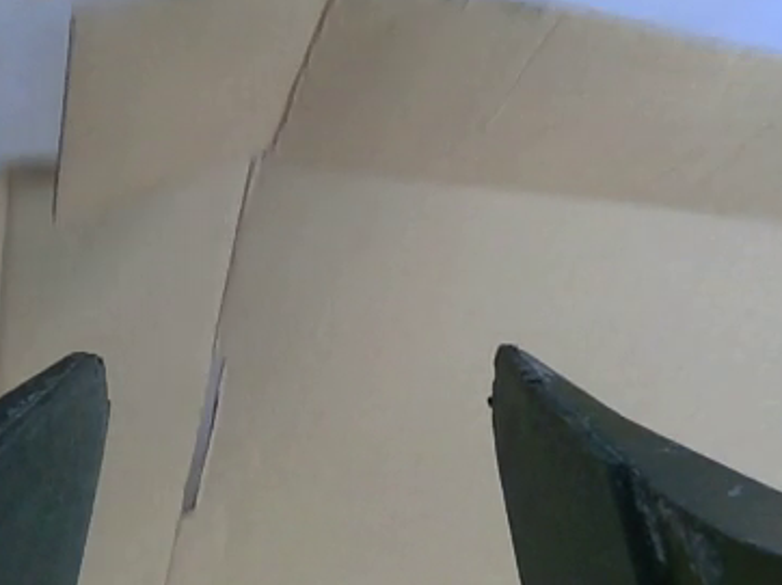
- How far apart are the fingertips and the plain brown cardboard box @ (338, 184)? I need it in inches. No need to be exact. Don't use digits.
- three inches
